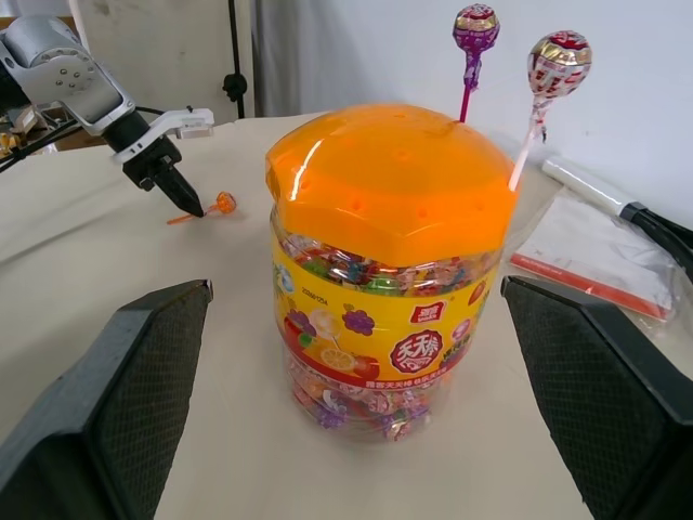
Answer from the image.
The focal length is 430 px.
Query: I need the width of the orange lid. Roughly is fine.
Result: The estimated width of the orange lid is 5 in.
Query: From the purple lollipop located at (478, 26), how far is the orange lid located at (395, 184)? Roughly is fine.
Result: Between the purple lollipop located at (478, 26) and the orange lid located at (395, 184), the distance is 5 in.
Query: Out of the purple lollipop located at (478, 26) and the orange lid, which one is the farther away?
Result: Of the purple lollipop located at (478, 26) and the orange lid, the more remote from the camera is the purple lollipop.
